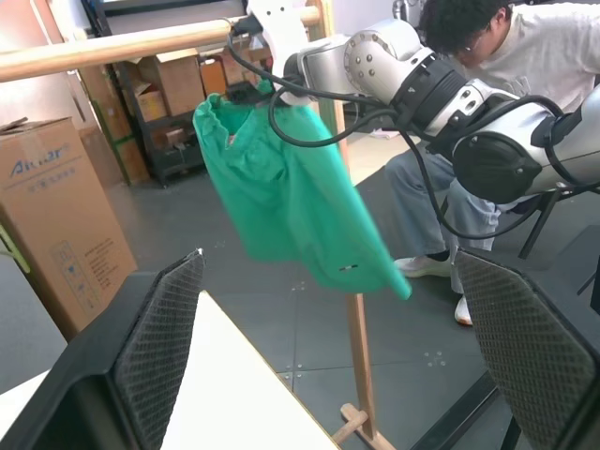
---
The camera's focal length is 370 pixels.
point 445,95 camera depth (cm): 30.7
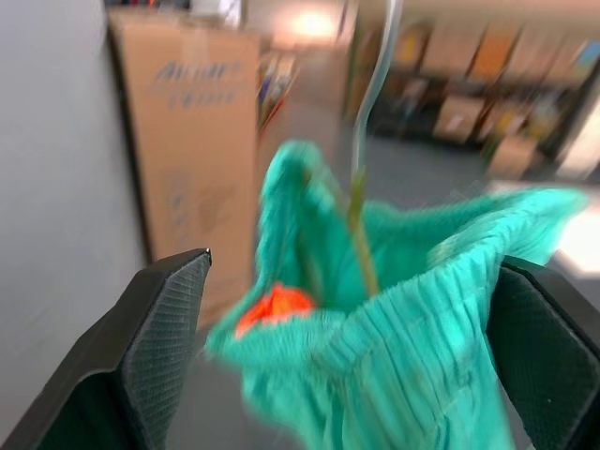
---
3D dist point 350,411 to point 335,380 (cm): 0.8
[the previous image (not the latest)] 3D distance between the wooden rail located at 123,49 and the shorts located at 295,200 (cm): 26.9
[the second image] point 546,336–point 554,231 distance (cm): 4.8
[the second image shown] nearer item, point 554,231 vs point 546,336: point 546,336
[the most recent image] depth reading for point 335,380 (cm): 8.9
